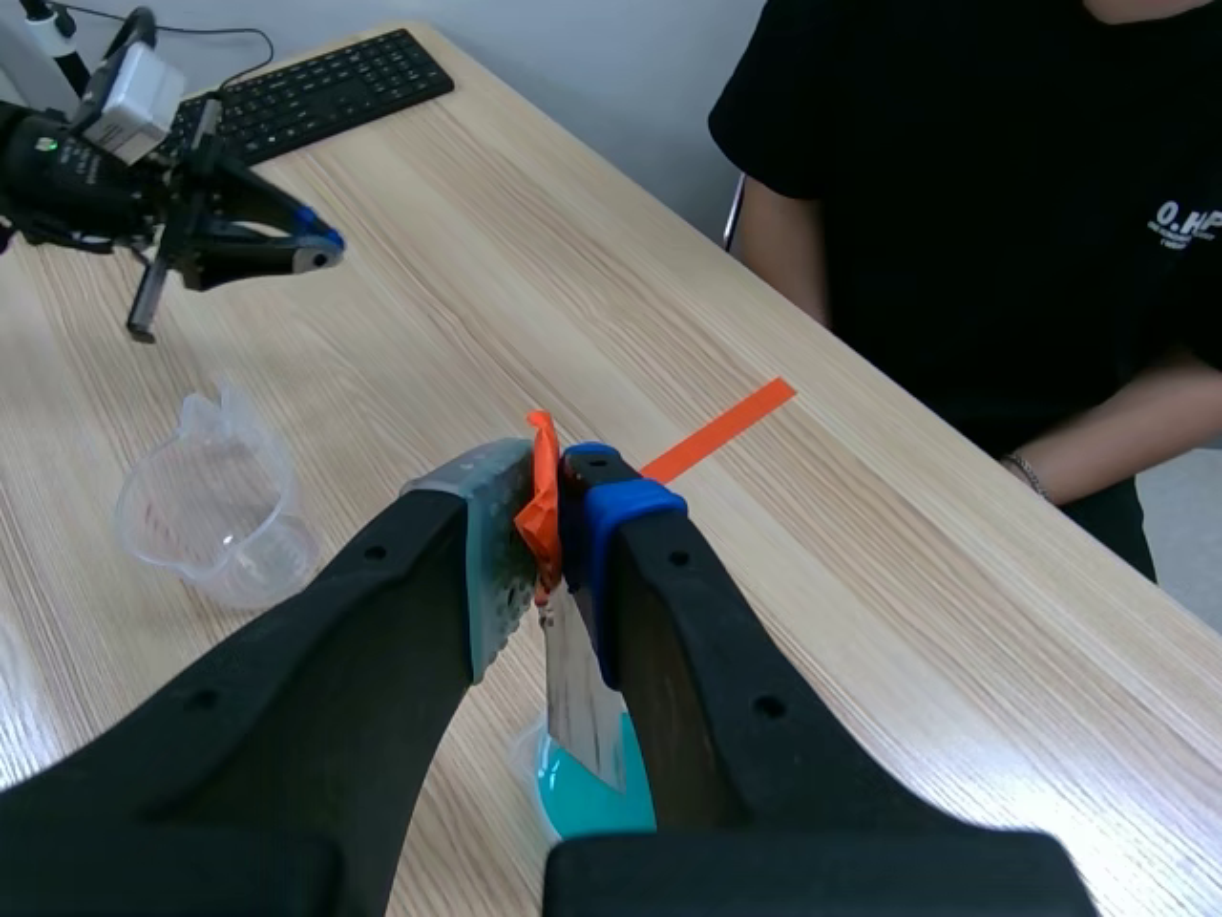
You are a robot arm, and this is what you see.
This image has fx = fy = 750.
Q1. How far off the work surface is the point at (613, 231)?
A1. ~0 mm

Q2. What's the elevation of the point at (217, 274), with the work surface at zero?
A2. ~147 mm

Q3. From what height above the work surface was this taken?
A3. ~438 mm

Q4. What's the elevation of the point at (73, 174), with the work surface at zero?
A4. ~201 mm

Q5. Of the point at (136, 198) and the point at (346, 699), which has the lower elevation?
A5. the point at (136, 198)

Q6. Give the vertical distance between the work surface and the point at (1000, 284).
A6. ~34 mm

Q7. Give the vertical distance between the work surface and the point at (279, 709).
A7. ~372 mm

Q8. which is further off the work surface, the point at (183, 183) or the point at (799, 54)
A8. the point at (183, 183)

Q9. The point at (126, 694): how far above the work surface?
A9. ~0 mm

